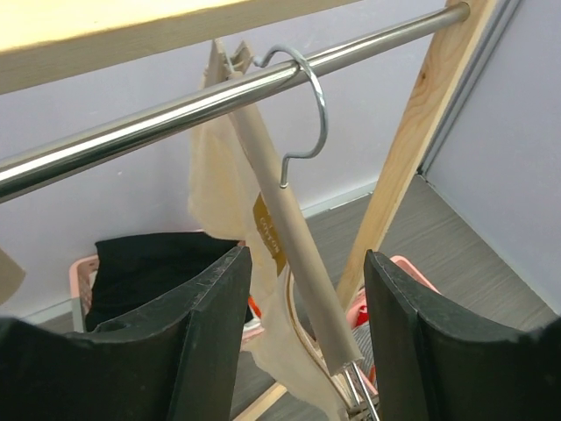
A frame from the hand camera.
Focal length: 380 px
| the metal rail L-R distance from jaws | left by 2.8 in |
